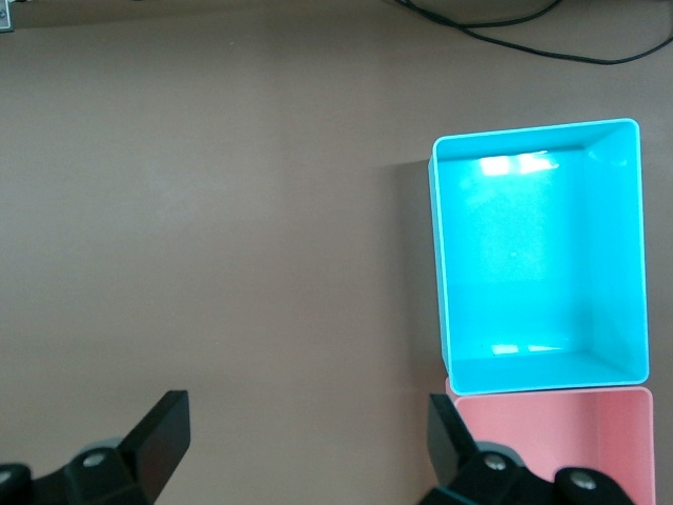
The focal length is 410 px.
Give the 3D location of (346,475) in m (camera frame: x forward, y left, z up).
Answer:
(0.619, -0.011, -0.338)

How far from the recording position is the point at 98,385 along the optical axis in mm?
630

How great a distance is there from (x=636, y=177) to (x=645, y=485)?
388mm

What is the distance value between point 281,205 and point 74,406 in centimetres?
45.8

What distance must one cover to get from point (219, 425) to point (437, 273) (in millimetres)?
405

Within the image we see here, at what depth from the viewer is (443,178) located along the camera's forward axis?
0.576m

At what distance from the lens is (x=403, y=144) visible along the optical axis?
0.575 meters

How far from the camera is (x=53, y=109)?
60.0 centimetres

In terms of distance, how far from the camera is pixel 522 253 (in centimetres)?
57.9

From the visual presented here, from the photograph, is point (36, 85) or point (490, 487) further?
point (36, 85)

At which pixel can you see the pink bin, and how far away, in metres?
(568, 433), 0.585 metres

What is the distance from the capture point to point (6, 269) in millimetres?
624

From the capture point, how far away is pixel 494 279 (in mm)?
584

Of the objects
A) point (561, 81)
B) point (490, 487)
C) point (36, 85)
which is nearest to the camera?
point (490, 487)

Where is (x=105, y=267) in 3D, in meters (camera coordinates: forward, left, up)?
(0.615, 0.355, -0.021)

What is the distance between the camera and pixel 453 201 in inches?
22.77

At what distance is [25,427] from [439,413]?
769mm

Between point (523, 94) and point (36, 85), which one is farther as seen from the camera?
point (36, 85)
